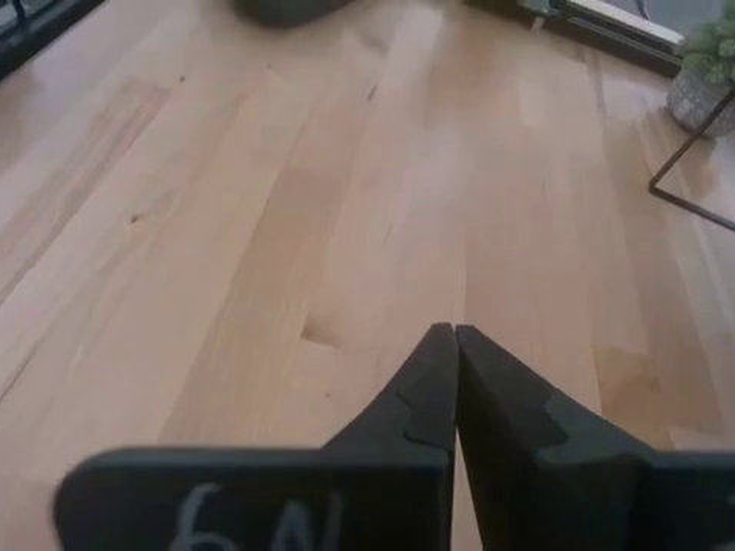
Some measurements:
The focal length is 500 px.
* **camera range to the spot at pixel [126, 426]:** 23 centimetres
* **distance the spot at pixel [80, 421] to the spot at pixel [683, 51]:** 65 centimetres
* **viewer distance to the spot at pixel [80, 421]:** 23 centimetres
